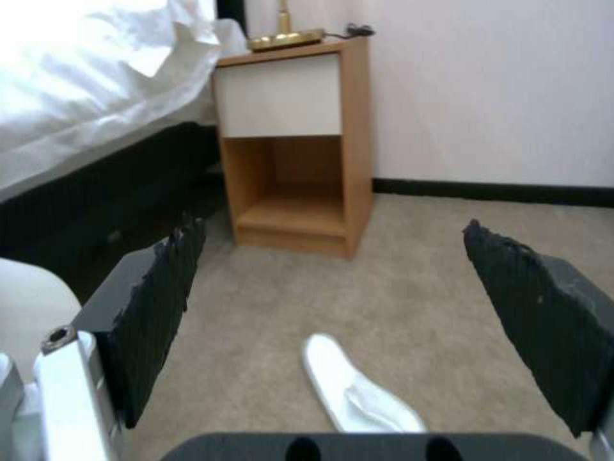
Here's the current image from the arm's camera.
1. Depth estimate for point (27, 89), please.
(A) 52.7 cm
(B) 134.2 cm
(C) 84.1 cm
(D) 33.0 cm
A
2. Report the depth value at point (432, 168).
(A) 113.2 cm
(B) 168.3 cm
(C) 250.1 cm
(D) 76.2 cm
A
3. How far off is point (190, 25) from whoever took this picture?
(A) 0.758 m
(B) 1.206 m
A
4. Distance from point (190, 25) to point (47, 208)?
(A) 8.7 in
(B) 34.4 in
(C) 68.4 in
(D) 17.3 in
D
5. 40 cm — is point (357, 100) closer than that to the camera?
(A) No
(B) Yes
A
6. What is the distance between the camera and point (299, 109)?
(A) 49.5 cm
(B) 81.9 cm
B
